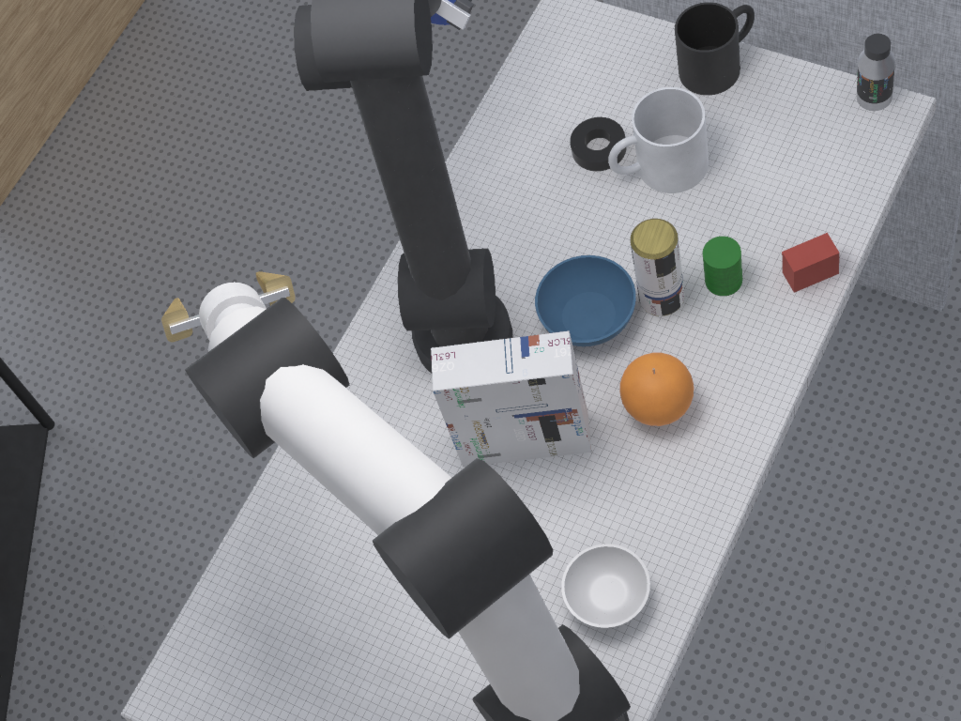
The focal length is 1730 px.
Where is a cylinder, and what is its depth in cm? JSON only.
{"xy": [723, 266], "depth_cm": 195.5}
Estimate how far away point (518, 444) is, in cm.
191.1
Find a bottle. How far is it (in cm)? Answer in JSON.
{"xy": [876, 73], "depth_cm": 203.4}
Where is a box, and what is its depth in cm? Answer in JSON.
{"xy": [511, 398], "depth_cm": 181.5}
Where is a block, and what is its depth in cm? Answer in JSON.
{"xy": [810, 262], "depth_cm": 195.7}
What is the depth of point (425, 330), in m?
2.008
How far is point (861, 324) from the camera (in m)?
2.804
